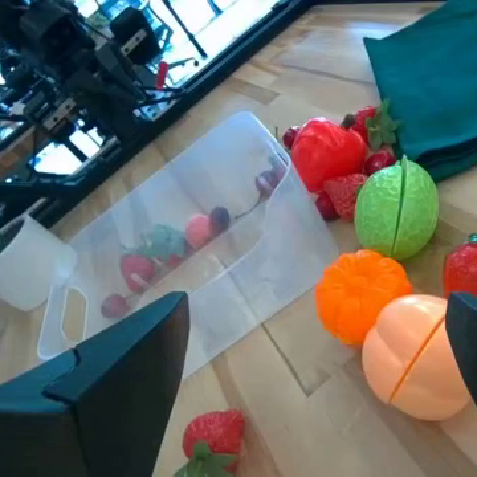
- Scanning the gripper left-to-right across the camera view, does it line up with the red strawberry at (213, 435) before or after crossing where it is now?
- before
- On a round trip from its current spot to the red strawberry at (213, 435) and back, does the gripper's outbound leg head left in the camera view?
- yes
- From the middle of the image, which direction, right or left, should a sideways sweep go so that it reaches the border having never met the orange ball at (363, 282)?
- left
